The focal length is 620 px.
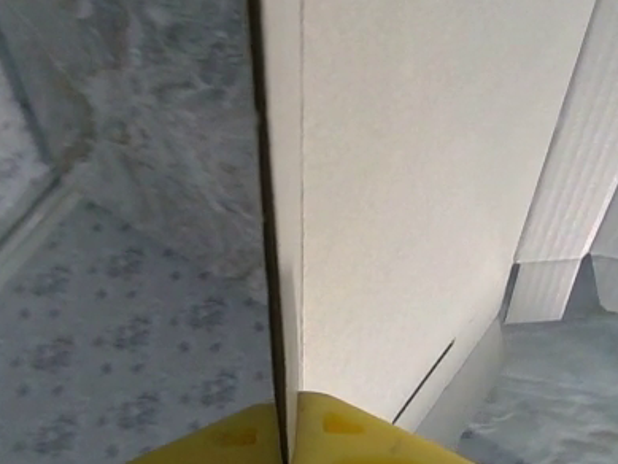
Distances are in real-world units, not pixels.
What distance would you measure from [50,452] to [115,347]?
0.123 metres

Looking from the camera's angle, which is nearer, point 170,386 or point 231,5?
point 231,5

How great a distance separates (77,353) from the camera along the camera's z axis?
2.236ft

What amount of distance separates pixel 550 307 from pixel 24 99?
22.25 inches

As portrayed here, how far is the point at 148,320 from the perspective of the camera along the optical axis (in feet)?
2.324

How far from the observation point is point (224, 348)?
2.312 ft

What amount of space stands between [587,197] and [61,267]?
0.645 meters

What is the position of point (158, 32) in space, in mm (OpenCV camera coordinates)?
(-96, -127, 385)

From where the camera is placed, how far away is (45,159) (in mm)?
718

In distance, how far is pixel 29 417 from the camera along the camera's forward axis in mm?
646

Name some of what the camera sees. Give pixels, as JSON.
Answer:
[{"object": "white cardboard", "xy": [453, 86]}]

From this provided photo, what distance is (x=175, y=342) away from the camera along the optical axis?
701 millimetres

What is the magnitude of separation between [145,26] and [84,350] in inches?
16.62

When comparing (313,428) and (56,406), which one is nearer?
(313,428)

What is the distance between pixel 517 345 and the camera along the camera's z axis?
0.471m

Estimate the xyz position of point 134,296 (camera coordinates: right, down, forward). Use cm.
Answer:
(-20.4, 7.5, 71.8)

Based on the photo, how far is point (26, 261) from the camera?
71.8cm
